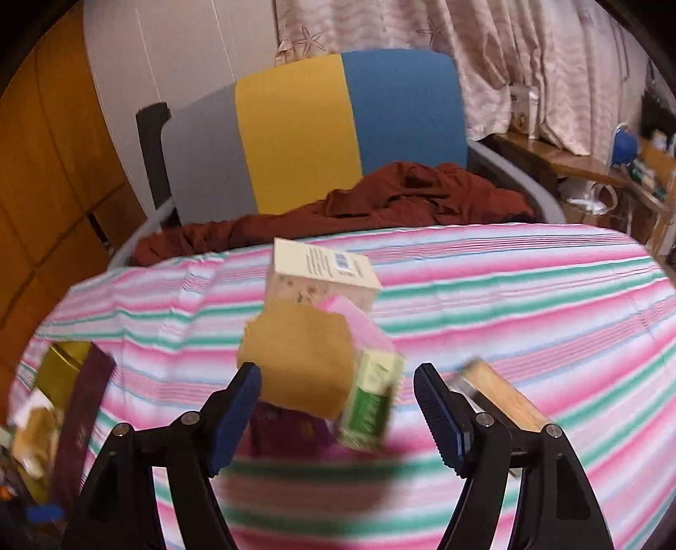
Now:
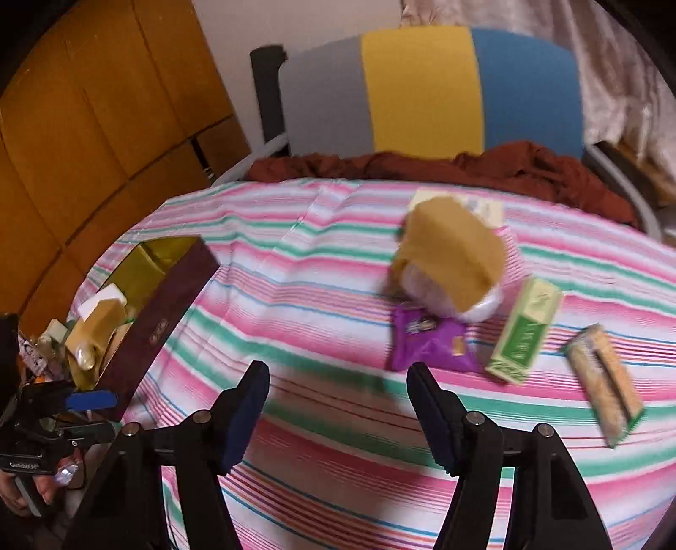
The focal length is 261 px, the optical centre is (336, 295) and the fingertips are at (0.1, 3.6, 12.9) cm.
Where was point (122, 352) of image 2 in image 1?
[58, 459]
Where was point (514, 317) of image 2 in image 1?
[351, 396]
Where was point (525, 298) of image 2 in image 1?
[363, 374]
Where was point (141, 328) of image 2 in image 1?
[66, 437]
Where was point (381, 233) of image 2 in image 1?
[242, 313]
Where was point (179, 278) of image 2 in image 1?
[86, 382]
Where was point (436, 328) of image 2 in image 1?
[280, 418]
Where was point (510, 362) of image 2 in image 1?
[359, 434]
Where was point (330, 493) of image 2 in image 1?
out of view
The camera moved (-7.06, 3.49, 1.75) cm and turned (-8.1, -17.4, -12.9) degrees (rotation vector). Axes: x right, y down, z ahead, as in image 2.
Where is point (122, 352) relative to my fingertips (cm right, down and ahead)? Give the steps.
Match in image 1: (58, 459)
Lens distortion: too large to triangulate
Depth ~ 21.4 cm
Right of the camera ~ -24.2 cm
Down from the camera ~ 6.3 cm
Offset = (right, down, depth) - fingertips = (-24.2, 6.3, 21.4) - (0.1, 3.6, 12.9) = (-24.3, 2.7, 8.5) cm
Is that point where the fingertips would close? no
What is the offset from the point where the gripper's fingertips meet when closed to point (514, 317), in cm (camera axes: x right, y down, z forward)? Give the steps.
Match in image 1: (351, 396)
Lens distortion: too large to triangulate
Depth ~ 13.9 cm
Right of the camera ~ 11.5 cm
Down from the camera ~ 1.4 cm
Offset = (right, down, depth) - fingertips = (11.5, 1.4, 13.9) - (0.1, 3.6, 12.9) = (11.4, -2.2, 1.0) cm
Is that point where the fingertips would close? no
